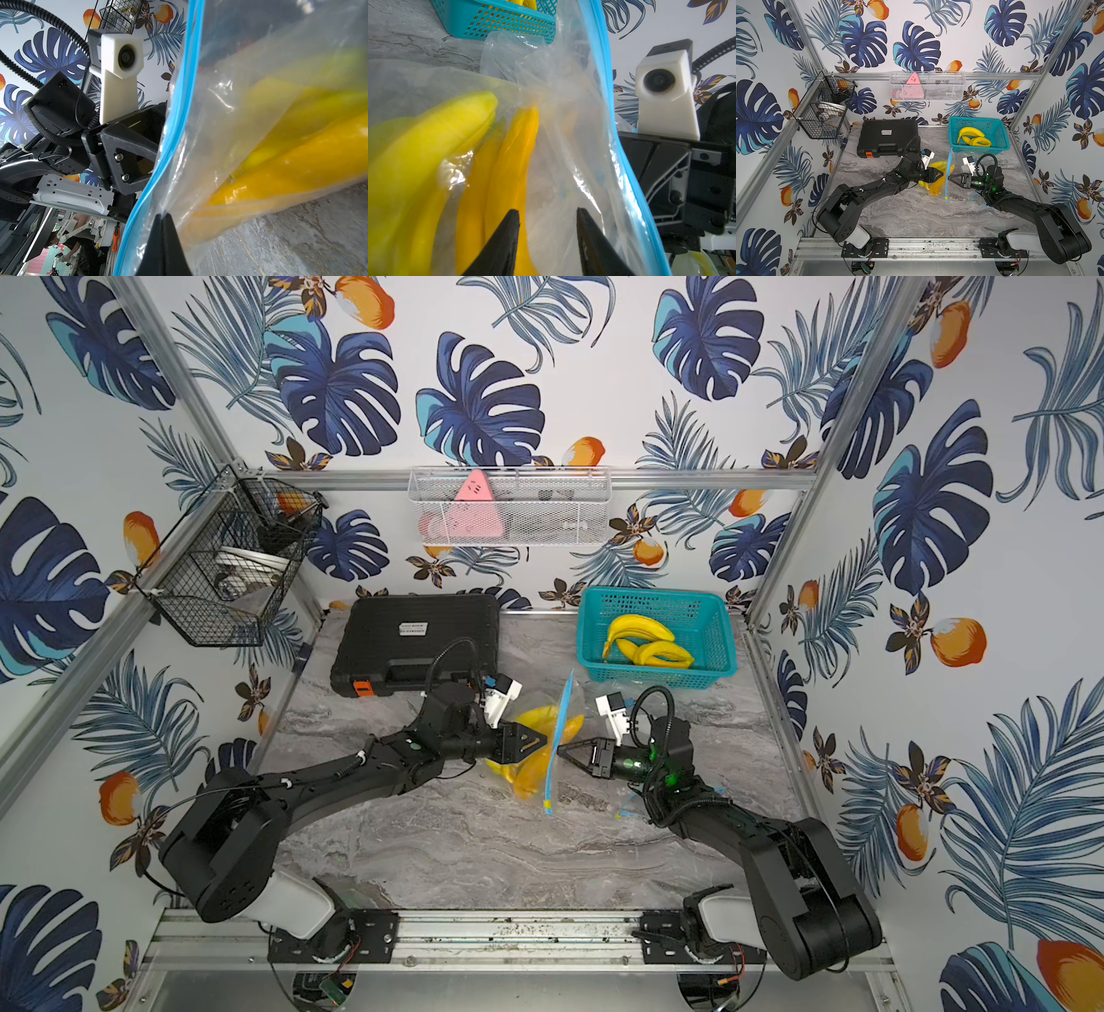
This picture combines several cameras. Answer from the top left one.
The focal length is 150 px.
**Tell me how far it is between pixel (165, 9) and pixel (254, 239). Answer in centimeters. No need to be exact. Format: JSON**
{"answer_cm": 80}

**Tell me how far it is between pixel (26, 157) and pixel (339, 236). Answer in centimeters. No need to be exact. Format: JSON**
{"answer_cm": 45}

**Tell me how far it is between pixel (13, 79) and pixel (346, 228). Answer in centimeters. No need to be exact. Format: JSON**
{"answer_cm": 92}

**For this image, determine the depth of pixel (165, 9). Answer in centimeters. No need to be exact. Format: JSON**
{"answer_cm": 66}

